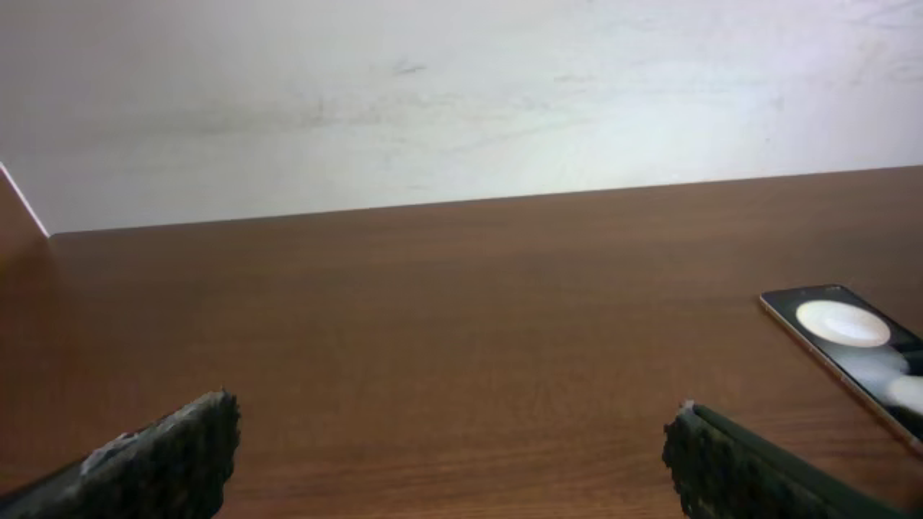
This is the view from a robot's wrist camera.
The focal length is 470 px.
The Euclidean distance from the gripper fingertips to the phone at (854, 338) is 14.5 inches.
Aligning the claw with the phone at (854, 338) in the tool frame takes 11.1 inches to the right and 4.9 inches down.
